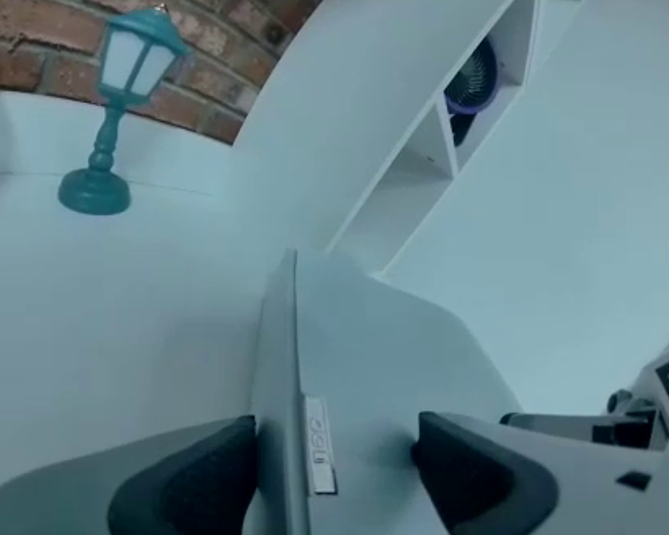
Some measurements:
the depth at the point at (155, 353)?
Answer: Somewhere near 0.133 m.
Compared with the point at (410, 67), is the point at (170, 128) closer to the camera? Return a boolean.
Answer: False
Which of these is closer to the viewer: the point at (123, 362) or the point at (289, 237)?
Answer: The point at (123, 362) is nearer.
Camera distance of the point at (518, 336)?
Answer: Estimated at 0.454 m.
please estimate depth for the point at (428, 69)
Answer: Around 0.202 m.
